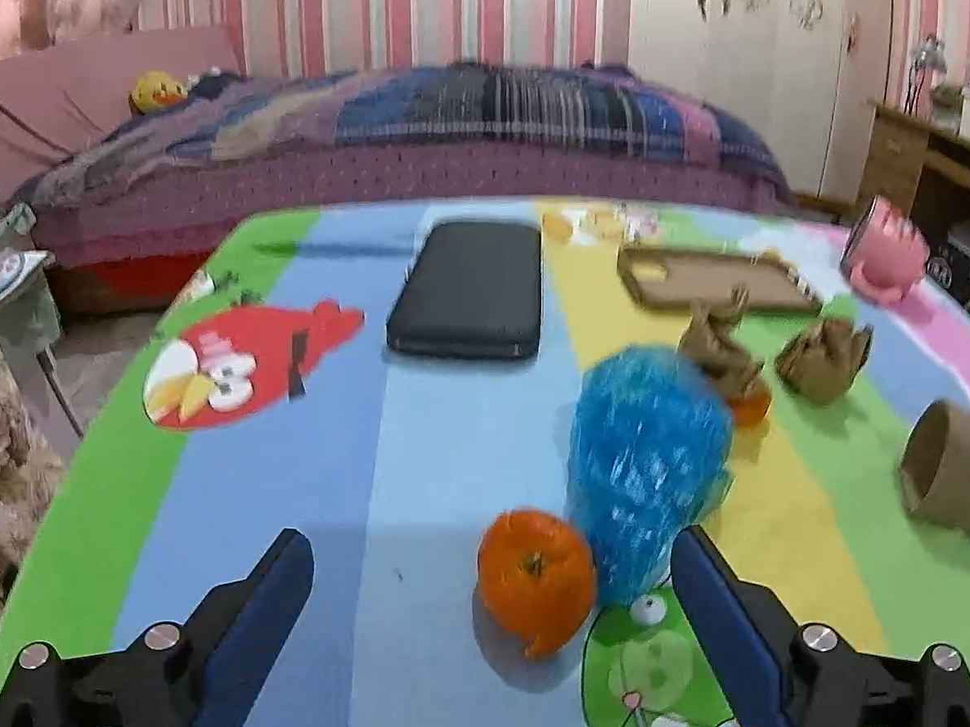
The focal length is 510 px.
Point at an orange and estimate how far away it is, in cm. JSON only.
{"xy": [536, 590], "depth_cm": 13.7}
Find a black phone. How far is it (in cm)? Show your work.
Position in the image: (465, 302)
Edges: (403, 286), (541, 292)
Span in pixels = √((541 − 403)² + (292 − 286)²) = 138 px
Real span ≈ 8.0 cm
Depth = focal length × real span ÷ span in pixels = 510 × 8.0 ÷ 138 = 29.6 cm
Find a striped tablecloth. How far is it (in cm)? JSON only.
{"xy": [343, 470], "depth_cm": 20.2}
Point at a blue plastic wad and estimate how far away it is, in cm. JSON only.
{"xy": [645, 470], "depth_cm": 15.8}
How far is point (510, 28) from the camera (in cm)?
232.1
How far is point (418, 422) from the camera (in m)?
0.224
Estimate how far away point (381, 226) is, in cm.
38.9
